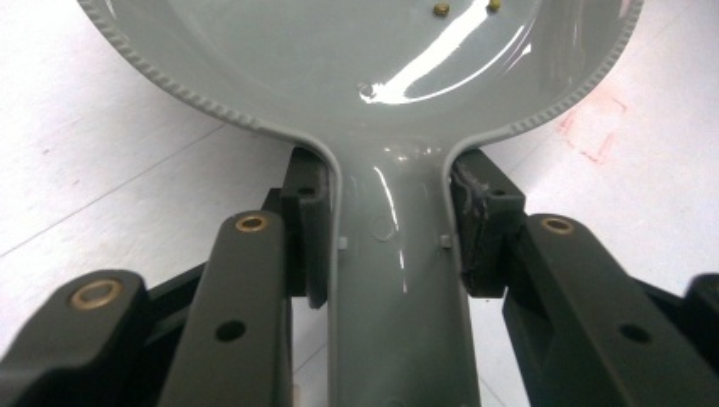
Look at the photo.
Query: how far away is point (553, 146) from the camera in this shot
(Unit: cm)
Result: Somewhere near 17.1 centimetres.
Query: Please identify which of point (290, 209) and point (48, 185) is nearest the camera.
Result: Point (290, 209) is in front.
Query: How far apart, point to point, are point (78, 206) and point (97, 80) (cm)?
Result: Around 5.3 centimetres.
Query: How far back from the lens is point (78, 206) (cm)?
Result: 12.8 centimetres, roughly.
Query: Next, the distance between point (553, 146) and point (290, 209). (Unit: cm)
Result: About 14.5 centimetres apart.
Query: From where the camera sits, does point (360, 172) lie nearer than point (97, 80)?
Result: Yes
